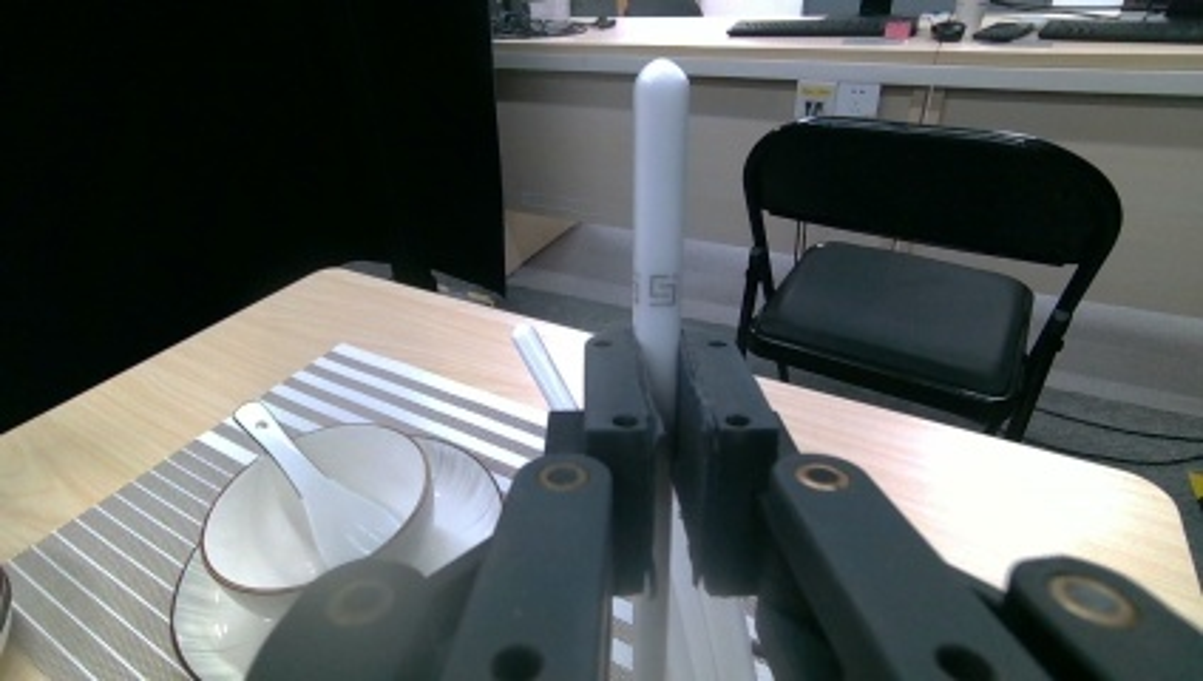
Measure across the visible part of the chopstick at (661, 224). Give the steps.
True size ≈ 5.4 cm
Opposite edges: (661, 61), (661, 407)
Size in the image = 407 - 61 = 346 px
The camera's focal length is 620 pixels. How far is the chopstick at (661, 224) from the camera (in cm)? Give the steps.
Depth = focal length · true size / size in the image = 620 · 5.4 / 346 = 9.7 cm
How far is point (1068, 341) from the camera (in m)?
1.422
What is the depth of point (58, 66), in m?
1.112
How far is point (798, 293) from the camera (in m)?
1.054
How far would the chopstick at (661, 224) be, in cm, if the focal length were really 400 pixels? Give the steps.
Depth = focal length · true size / size in the image = 400 · 5.4 / 346 = 6.2 cm
